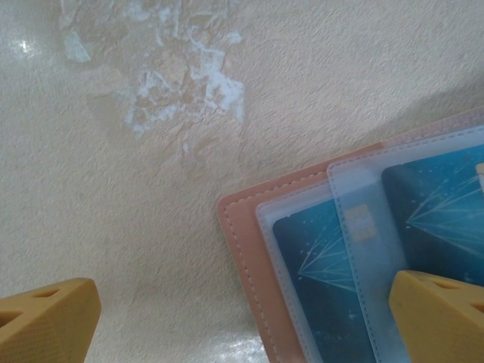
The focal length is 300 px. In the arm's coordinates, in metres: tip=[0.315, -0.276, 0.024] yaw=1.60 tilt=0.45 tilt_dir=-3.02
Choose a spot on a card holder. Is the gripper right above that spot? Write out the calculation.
Card holder: at (236, 227)
Going straight down, the gripper lands at: (242, 279)
Error right in the image ~ -0.002 m
Error up in the image ~ 0.018 m
Image right, in the arm's axes = (cos(yaw), sin(yaw)) = (cos(1.60), sin(1.60)) = (-0.029, 1.000)
Image up, in the arm's axes = (-sin(yaw), cos(yaw)) = (-1.000, -0.029)
Move = error right * image right + error up * image up = -0.002 * (-0.029, 1.000) + 0.018 * (-1.000, -0.029) = (-0.018, -0.003) m
Goal = tip + move = (0.315, -0.276) + (-0.018, -0.003) = (0.297, -0.279) m
Distance to move = sqrt((-0.018)**2 + (-0.003)**2) = 0.018 m
Lined up (within 0.02 m)? 0.018 < 0.02, so yes
